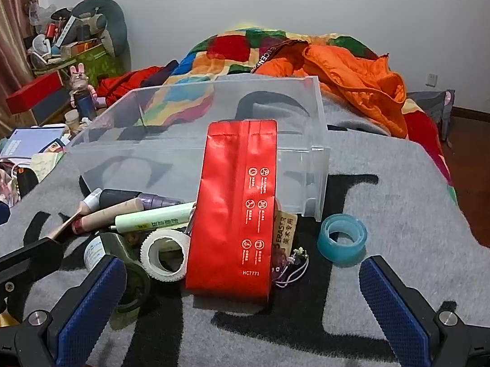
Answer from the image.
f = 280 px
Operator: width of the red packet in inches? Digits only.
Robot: 2
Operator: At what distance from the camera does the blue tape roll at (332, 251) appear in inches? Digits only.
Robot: 8
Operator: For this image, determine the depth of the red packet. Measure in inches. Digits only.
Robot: 7
